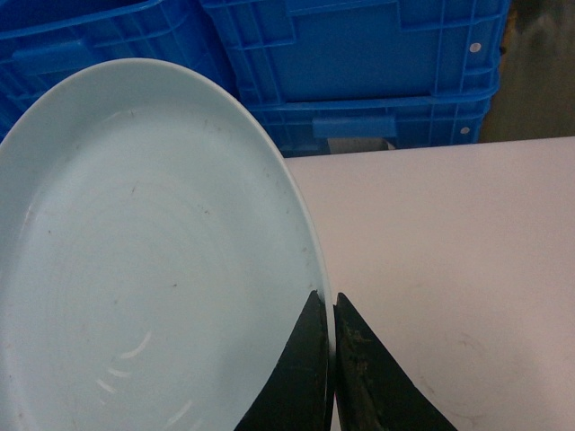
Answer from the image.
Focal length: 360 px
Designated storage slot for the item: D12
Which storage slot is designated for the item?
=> Slot D12
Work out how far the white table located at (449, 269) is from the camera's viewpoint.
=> 332 mm
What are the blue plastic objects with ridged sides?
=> Plastic crates or bins
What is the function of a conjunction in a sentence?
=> A conjunction joins words, phrases, or clauses together.
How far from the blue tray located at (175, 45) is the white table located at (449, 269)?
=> 358 mm
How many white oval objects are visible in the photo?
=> There is one white oval object visible.
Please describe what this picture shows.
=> A white plate-like object is held at the dark tips of a gripper above a pale surface, with blue plastic crates in the background.
